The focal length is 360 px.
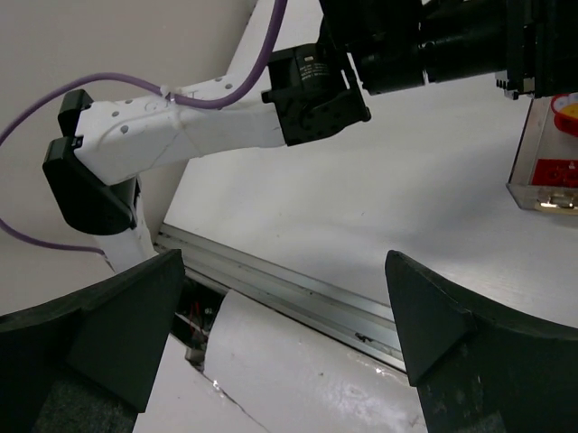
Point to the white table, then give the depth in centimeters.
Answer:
[406,180], 47.7 centimeters

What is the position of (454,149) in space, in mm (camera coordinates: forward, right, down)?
(448, 200, -82)

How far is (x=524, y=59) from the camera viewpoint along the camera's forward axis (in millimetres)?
238

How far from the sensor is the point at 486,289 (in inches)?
14.65

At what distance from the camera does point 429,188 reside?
0.452 metres

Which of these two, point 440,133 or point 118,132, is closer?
point 118,132

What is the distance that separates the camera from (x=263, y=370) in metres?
0.516

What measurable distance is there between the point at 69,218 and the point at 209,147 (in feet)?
0.542

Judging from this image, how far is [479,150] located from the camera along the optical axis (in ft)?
1.400

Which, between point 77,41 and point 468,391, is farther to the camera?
point 77,41

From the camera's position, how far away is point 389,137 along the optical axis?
1.706 feet

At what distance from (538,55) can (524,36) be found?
16 mm

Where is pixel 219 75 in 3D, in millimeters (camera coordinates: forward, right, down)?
(982, -217, -386)

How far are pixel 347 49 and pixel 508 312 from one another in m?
0.235

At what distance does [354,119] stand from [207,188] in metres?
0.556

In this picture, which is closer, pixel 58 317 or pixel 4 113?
pixel 58 317

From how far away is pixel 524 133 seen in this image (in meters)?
0.345

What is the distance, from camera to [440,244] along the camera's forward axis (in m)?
0.418
